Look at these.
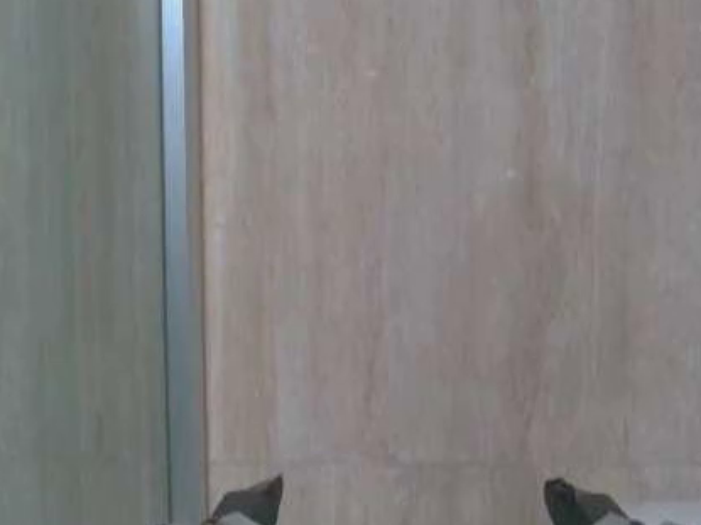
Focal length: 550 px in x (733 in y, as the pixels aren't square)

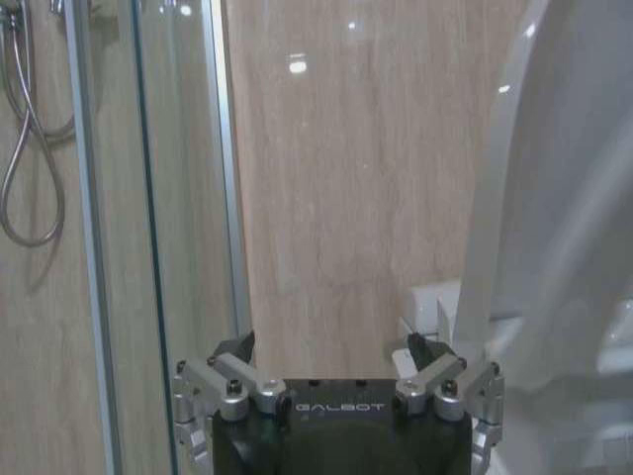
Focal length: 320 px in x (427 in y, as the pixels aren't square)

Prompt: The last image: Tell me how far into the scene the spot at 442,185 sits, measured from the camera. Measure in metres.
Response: about 0.80 m

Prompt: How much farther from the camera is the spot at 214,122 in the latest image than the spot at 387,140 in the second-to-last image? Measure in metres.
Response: 0.17 m

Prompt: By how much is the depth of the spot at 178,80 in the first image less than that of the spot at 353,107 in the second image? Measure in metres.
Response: 0.20 m

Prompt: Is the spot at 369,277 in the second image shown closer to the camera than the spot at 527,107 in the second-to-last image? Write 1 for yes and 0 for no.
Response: 0

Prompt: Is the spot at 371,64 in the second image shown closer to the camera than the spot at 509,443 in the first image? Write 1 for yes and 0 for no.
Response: 0

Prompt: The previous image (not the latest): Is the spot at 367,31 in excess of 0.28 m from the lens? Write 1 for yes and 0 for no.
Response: 1

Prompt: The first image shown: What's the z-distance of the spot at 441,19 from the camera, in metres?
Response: about 0.60 m

